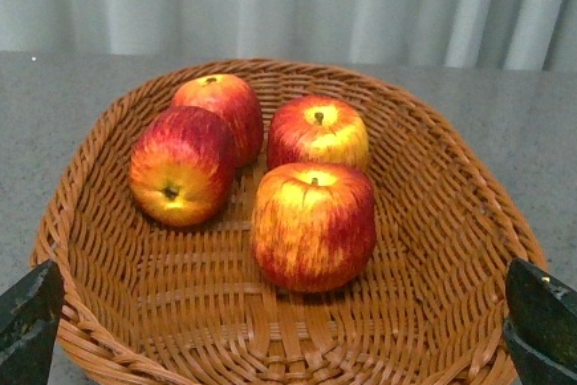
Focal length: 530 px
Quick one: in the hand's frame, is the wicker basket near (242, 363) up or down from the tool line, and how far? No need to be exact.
Go 14 cm down.

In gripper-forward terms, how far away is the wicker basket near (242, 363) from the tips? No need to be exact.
9 cm forward.

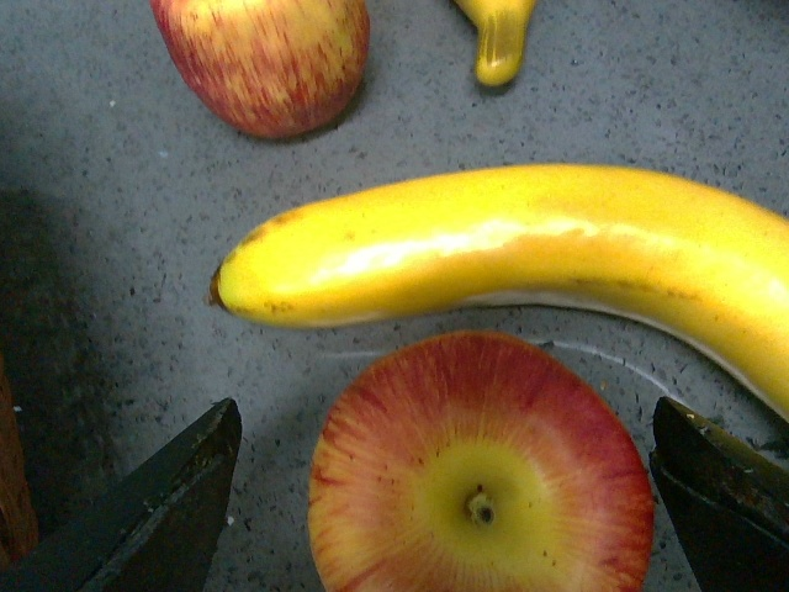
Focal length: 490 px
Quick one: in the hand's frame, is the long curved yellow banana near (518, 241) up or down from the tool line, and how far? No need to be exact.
Go 2 cm up.

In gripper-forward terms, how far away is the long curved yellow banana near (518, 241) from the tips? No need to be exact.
4 cm forward.

